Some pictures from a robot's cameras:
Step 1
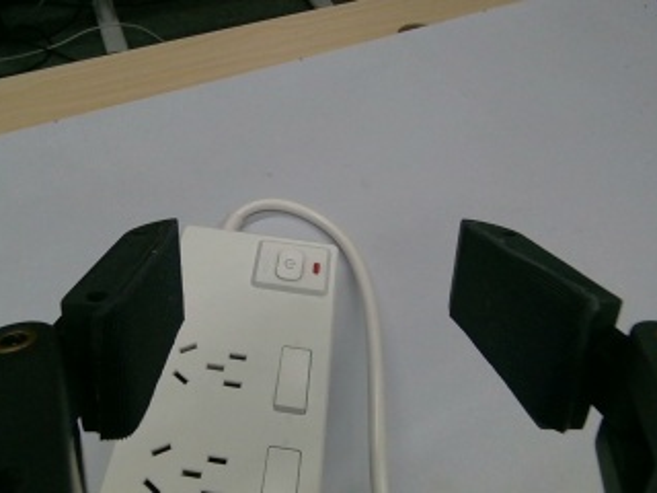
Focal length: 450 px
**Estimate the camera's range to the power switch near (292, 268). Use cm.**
22.9 centimetres

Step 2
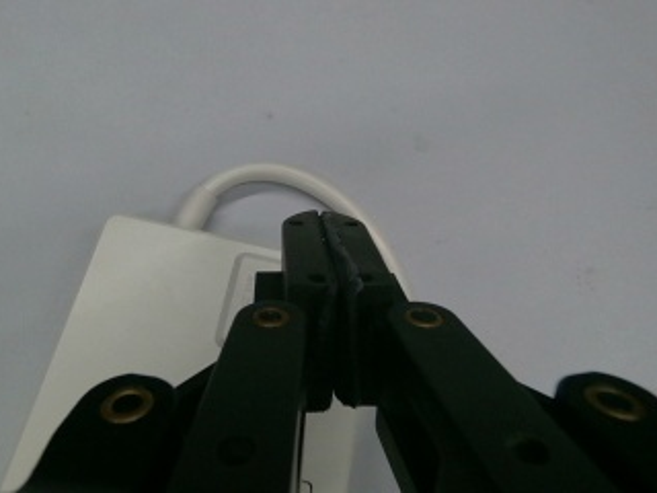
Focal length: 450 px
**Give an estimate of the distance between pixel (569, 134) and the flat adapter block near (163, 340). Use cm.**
18.7 centimetres

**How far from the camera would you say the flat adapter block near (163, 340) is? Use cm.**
12.1 centimetres

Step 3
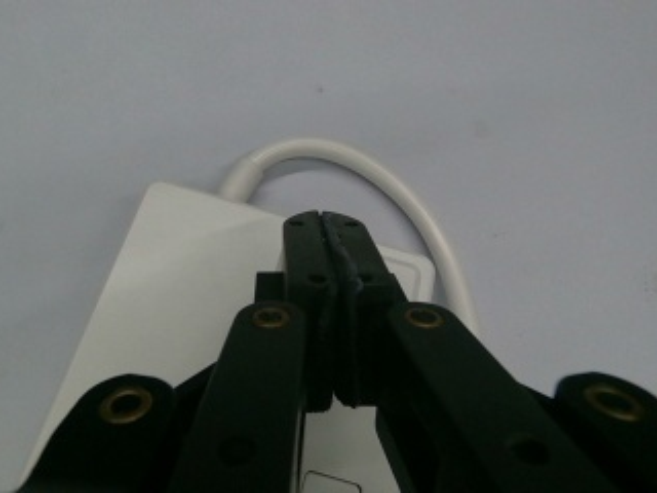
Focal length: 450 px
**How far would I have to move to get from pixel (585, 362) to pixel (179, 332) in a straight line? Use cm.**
12.9 centimetres

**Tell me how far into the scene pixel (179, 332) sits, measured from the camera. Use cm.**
11.0 centimetres

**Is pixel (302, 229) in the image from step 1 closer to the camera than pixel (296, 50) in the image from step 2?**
no

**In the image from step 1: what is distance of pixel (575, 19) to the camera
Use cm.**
44.5 centimetres

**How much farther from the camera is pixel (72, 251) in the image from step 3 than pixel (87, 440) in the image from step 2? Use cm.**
8.4 centimetres

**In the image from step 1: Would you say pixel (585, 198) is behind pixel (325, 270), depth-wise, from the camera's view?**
yes

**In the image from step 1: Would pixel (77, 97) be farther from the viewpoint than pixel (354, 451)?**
yes

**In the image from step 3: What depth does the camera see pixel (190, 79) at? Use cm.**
16.5 centimetres

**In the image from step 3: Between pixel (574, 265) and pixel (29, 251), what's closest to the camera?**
pixel (29, 251)

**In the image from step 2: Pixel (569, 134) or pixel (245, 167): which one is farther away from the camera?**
pixel (569, 134)

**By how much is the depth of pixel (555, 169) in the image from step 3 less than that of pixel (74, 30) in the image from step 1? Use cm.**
128.2 centimetres

